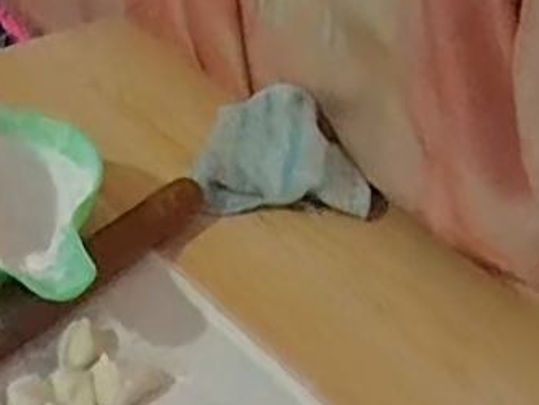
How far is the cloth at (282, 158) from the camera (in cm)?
66.8
